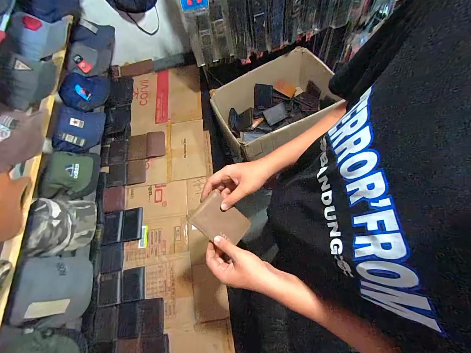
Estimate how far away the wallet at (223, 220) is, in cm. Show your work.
Edge pixels: (199, 204), (239, 241)
Physical size: about 11.4 cm
Size in pixels = sqrt((239 - 199)^2 + (241 - 204)^2) = 54 px
Focal length: about 210 px
Distance = focal length * physical size / size in pixels = 210 * 11.4 / 54 = 44.3 cm
